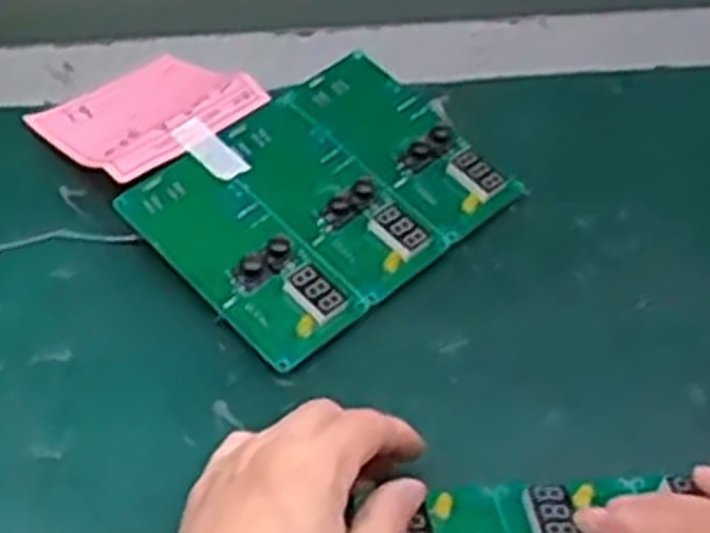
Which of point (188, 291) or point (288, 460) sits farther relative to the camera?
point (188, 291)

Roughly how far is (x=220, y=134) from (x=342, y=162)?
0.182 ft

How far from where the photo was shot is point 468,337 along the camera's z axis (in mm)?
440

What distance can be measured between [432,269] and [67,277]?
0.154m

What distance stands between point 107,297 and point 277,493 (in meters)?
0.151

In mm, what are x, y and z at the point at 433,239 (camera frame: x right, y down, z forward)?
(32, -11, 456)

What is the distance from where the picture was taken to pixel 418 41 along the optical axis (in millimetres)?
558

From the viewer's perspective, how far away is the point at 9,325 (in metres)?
0.421

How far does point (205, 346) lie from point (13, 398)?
0.078 m

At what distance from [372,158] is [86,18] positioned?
322mm

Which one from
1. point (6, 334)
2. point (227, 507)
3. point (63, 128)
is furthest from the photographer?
point (63, 128)

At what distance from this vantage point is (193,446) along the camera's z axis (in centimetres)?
39.3

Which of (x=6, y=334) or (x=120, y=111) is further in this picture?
(x=120, y=111)

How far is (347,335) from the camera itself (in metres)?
0.429

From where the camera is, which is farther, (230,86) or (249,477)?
(230,86)

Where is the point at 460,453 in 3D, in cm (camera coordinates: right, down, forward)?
(4.1, 7.3, 42.4)

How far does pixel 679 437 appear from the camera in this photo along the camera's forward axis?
0.434 meters

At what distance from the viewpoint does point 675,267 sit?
47.3 centimetres

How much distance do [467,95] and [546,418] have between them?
0.177 meters

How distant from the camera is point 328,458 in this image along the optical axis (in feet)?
1.092

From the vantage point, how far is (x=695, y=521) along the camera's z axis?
1.156 feet

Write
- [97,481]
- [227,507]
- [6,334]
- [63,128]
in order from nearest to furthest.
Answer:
[227,507], [97,481], [6,334], [63,128]

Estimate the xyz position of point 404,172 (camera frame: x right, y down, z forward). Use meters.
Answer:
(0.021, -0.041, 0.474)
